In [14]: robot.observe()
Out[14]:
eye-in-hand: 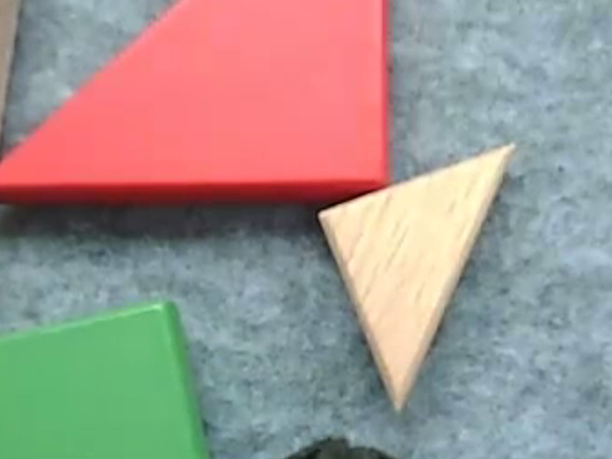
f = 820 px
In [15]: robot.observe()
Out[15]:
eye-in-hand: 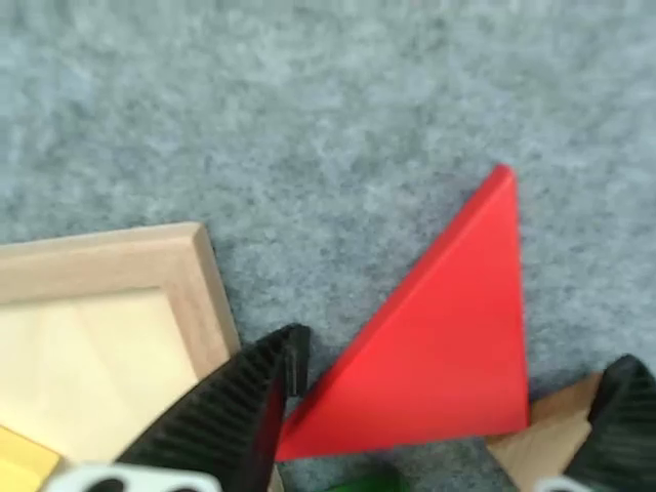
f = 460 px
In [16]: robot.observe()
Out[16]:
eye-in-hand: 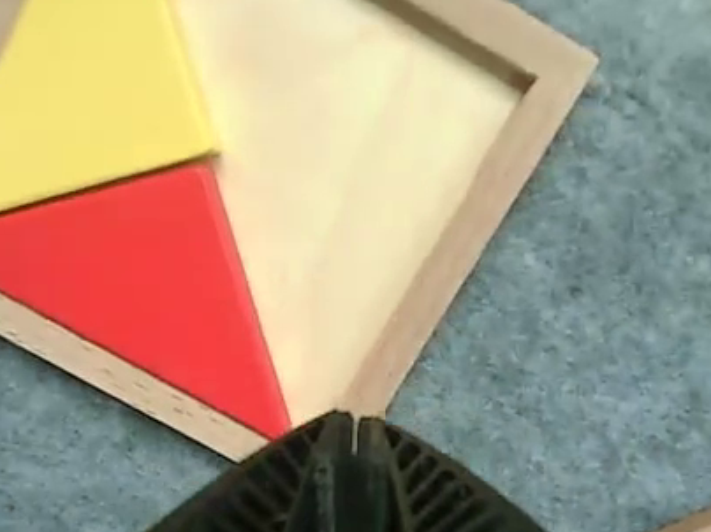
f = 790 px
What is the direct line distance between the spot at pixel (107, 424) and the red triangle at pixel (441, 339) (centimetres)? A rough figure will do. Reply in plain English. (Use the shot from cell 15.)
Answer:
Around 9 cm.
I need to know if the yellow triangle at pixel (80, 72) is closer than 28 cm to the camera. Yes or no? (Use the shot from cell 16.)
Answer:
Yes
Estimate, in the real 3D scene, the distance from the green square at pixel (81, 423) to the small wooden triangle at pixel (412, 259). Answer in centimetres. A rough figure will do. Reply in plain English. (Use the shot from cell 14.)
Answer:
They're about 6 cm apart.
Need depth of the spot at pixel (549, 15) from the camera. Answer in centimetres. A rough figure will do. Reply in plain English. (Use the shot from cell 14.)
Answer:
The camera is 15 cm from the spot at pixel (549, 15).
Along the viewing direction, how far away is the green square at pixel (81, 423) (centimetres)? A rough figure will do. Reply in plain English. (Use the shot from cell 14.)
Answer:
Estimated at 13 cm.
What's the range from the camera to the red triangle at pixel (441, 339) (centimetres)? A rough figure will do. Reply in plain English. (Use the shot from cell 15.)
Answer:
I'd say 10 cm.
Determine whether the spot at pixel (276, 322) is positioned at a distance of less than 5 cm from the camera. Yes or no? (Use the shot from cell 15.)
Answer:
No
